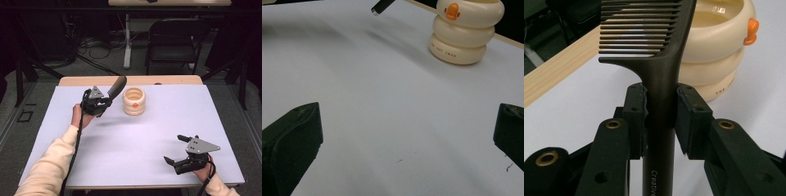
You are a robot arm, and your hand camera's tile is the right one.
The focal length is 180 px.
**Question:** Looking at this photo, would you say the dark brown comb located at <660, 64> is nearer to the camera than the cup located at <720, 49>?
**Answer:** yep

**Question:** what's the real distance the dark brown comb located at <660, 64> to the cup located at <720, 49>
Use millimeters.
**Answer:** approx. 73 mm

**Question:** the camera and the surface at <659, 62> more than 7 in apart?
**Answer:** nope

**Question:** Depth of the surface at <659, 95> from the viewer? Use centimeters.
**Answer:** approx. 9.8 cm

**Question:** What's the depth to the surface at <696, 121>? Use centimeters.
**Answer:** approx. 7.8 cm

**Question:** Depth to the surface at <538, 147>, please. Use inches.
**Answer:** approx. 8.1 in

